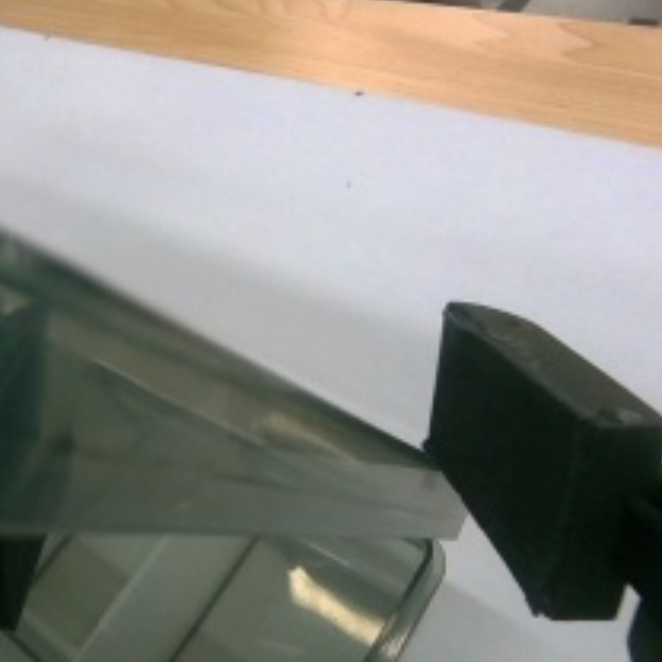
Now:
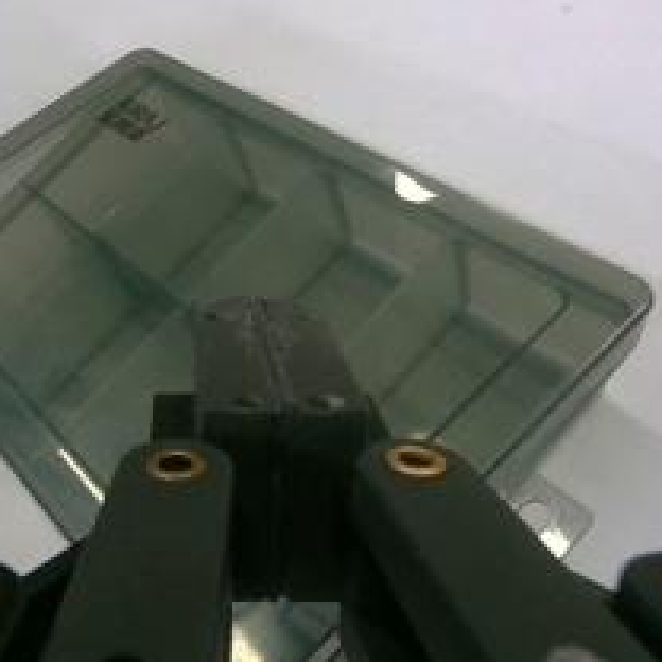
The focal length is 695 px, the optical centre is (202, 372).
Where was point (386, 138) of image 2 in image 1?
[180, 313]
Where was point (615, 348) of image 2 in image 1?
[425, 584]
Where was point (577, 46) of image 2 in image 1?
[366, 218]
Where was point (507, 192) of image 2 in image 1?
[312, 373]
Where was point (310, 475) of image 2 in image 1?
moved
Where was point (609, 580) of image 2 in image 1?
out of view
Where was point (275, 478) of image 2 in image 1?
moved
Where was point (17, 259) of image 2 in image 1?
out of view
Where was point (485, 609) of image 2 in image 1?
on the gripper
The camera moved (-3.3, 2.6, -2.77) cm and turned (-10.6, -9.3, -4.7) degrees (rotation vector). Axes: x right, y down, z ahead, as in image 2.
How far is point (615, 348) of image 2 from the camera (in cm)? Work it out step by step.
Same point in image 1: (425, 584)
Lens distortion: small
With the camera's turn undone = (425, 584) rotated by (10.6, 9.3, 4.7) degrees = (531, 481)
Parallax in y = 481 - 348 = 133 px
Pixels from centre = 481 - 372 = 109 px
Depth = (focal length * move down - pixels from centre * move ahead) / parallax = (695 * 2.6 - 109 * (-2.77)) / 133 = (1807 - (-301.93)) / 133 = 2108.93 / 133 = 15.9 cm
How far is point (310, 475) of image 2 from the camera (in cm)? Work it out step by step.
Same point in image 1: it moved, so can't triangulate
Depth ≈ 8.4 cm
